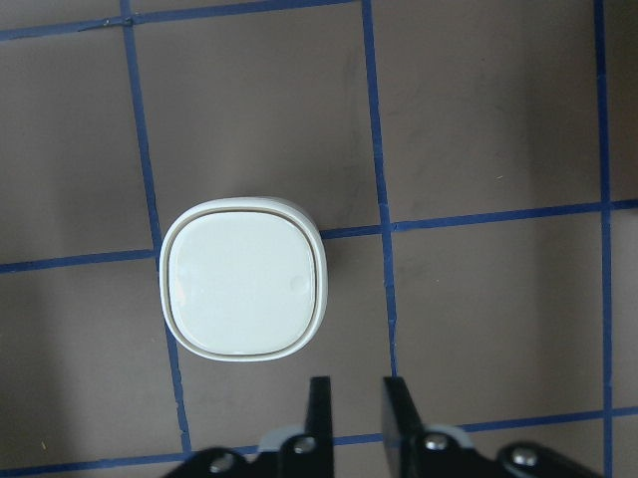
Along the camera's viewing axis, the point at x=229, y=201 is 354 mm out.
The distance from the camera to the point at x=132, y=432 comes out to 525 mm.
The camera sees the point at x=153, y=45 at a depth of 462 mm.
